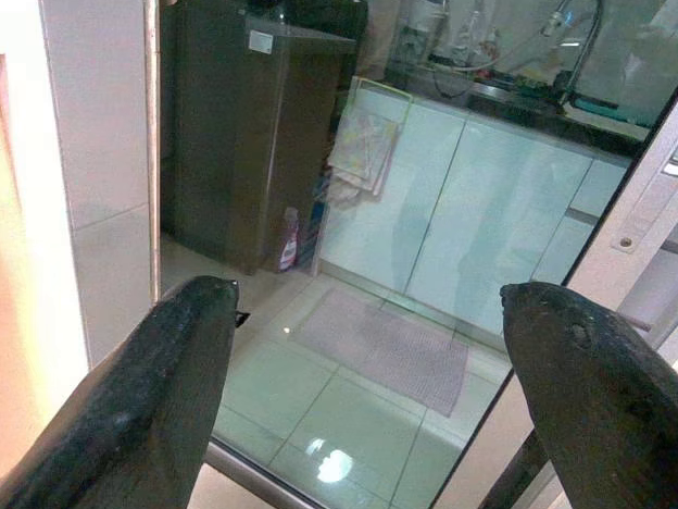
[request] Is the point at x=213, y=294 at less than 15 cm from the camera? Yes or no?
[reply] Yes
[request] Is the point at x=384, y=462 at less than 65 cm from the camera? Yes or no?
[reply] No
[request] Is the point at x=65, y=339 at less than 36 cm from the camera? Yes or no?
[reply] No
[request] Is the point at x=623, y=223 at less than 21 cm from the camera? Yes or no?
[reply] No
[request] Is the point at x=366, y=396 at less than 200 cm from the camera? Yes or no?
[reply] Yes
